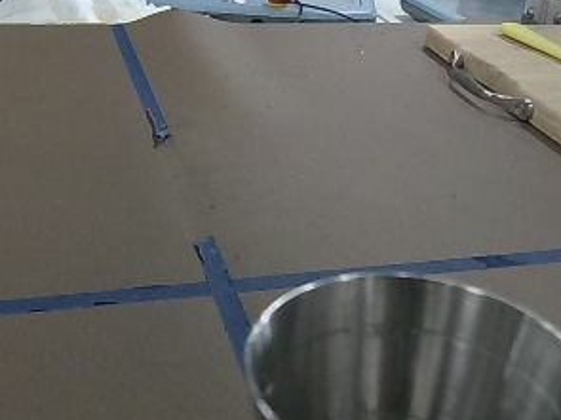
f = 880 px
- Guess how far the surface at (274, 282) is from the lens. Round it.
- 14in
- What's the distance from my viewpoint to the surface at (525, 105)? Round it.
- 22in
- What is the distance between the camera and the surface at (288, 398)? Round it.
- 5in
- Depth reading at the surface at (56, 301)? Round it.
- 13in
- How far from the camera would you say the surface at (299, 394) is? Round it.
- 6in
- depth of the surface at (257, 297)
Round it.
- 14in
